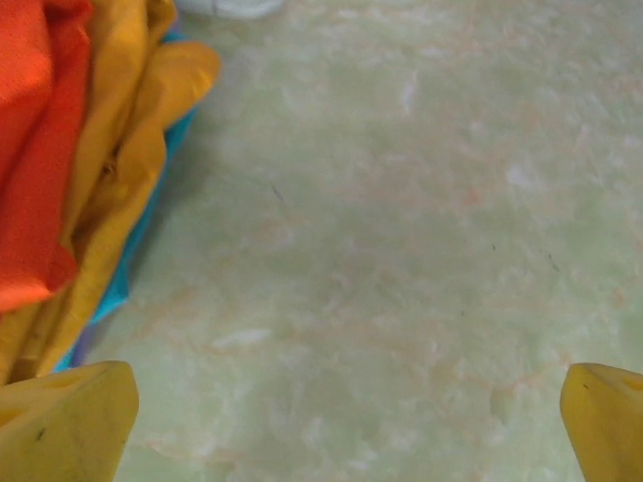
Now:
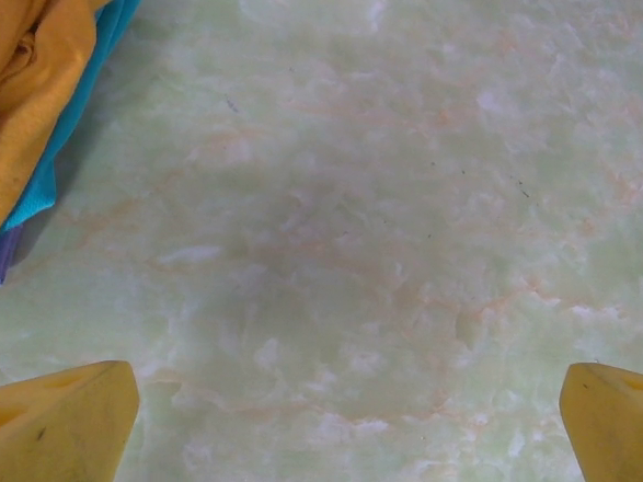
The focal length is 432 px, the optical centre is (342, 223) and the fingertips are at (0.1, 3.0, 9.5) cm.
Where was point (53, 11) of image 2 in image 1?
[131, 138]
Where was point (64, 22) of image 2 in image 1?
[140, 147]
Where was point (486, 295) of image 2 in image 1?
[519, 370]
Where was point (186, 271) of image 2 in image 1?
[238, 353]
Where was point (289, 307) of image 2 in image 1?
[332, 386]
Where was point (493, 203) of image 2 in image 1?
[523, 277]
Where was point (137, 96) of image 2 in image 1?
[193, 189]
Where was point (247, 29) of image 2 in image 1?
[290, 119]
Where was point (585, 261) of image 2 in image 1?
[616, 333]
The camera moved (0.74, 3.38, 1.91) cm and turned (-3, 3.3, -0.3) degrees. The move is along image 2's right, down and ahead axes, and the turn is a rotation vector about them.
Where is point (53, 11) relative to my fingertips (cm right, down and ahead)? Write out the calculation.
Same point in image 1: (131, 138)
Lens distortion: small
Without the rotation = (131, 138) rotated by (3, -3.3, 0.3) degrees = (97, 110)
Shift in y = 110 - 11 = 99 px
Pixels from centre = 110 - 223 = -113 px
Depth = (focal length × move down - pixels from centre × move ahead) / shift = (432 × 3.38 - (-113) × 1.91) / 99 = (1460.16 - (-215.83)) / 99 = 1675.99 / 99 = 16.9 cm
Right of the camera ≈ -11.5 cm
Down from the camera ≈ -8.4 cm
From the fingertips = (right, down, depth) - fingertips = (-11.5, -8.4, 16.9) - (0.1, 3.0, 9.5) = (-11.6, -11.4, 7.4) cm
If I closed now, would that point be between the fingertips? no
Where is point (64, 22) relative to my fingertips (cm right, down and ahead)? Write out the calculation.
Same point in image 1: (140, 147)
Lens distortion: small
Without the rotation = (140, 147) rotated by (3, -3.3, 0.3) degrees = (107, 120)
Shift in y = 120 - 22 = 98 px
Pixels from centre = 120 - 223 = -103 px
Depth = (focal length × move down - pixels from centre × move ahead) / shift = (432 × 3.38 - (-103) × 1.91) / 98 = (1460.16 - (-196.73)) / 98 = 1656.89 / 98 = 16.9 cm
Right of the camera ≈ -11.1 cm
Down from the camera ≈ -8.0 cm
From the fingertips = (right, down, depth) - fingertips = (-11.1, -8.0, 16.9) - (0.1, 3.0, 9.5) = (-11.2, -11.0, 7.4) cm
If I closed now, would that point be between the fingertips? no
